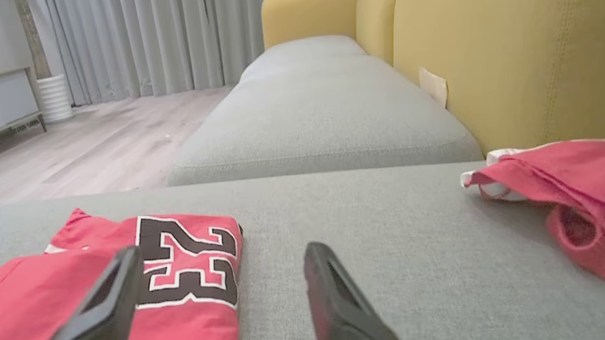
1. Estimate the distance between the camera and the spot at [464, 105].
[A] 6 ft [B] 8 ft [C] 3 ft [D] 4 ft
C
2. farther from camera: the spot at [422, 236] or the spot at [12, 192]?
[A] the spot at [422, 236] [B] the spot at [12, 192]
B
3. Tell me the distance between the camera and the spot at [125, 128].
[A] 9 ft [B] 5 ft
A
